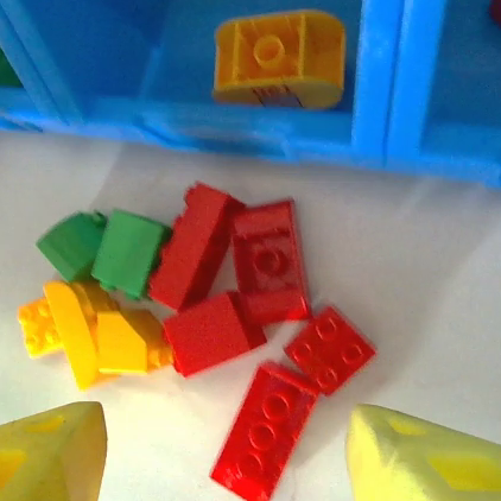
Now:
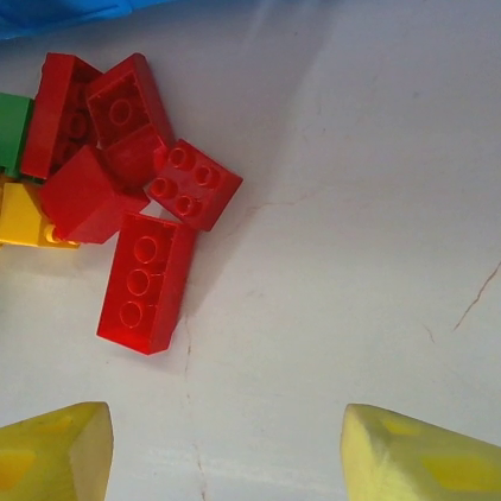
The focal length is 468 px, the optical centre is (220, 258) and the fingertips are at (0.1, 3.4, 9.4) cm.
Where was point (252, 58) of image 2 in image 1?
[405, 232]
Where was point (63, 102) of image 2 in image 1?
[207, 239]
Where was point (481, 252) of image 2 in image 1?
out of view
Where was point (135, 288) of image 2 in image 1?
[257, 441]
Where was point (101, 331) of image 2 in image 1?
[214, 475]
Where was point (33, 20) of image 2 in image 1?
[193, 142]
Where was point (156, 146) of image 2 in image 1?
[297, 301]
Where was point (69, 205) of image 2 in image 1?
[199, 347]
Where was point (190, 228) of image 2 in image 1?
[320, 392]
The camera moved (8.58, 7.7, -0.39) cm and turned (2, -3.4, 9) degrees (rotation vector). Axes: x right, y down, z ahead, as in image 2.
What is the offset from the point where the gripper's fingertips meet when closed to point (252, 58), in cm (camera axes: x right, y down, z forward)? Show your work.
Match in image 1: (405, 232)
Lens distortion: small
Corrected for the turn = (405, 232) rotated by (-2, 3.4, -9) degrees = (432, 216)
Shift in x = 432 - 252 = 180 px
Pixels from centre = 432 - 220 = 212 px
Depth = (focal length * move right - pixels from centre * move ahead) / shift = (468 * 8.58 - 212 * (-0.39)) / 180 = (4015.44 - (-82.68)) / 180 = 4098.12 / 180 = 22.8 cm
Right of the camera = (x - centre x) * depth / focal length = (252 - 220) * 22.8 / 468 = 1.6 cm
Down from the camera = (y - centre y) * depth / focal length = (58 - 258) * 22.8 / 468 = -9.7 cm
From the fingertips = (right, down, depth) - fingertips = (1.6, -9.7, 22.8) - (0.1, 3.4, 9.4) = (1.5, -13.1, 13.4) cm
Between the fingers? no
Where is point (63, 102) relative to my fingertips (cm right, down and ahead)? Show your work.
Match in image 1: (207, 239)
Lens distortion: small
Corrected for the turn = (207, 239) rotated by (-2, 3.4, -9) degrees = (233, 255)
Shift in x = 233 - 63 = 170 px
Pixels from centre = 233 - 220 = 13 px
Depth = (focal length * move right - pixels from centre * move ahead) / shift = (468 * 8.58 - 13 * (-0.39)) / 170 = (4015.44 - (-5.07)) / 170 = 4020.51 / 170 = 23.7 cm
Right of the camera = (x - centre x) * depth / focal length = (63 - 220) * 23.7 / 468 = -8.0 cm
Down from the camera = (y - centre y) * depth / focal length = (102 - 258) * 23.7 / 468 = -7.9 cm
From the fingertips = (right, down, depth) - fingertips = (-8.0, -7.9, 23.7) - (0.1, 3.4, 9.4) = (-8.1, -11.3, 14.3) cm
Between the fingers? no
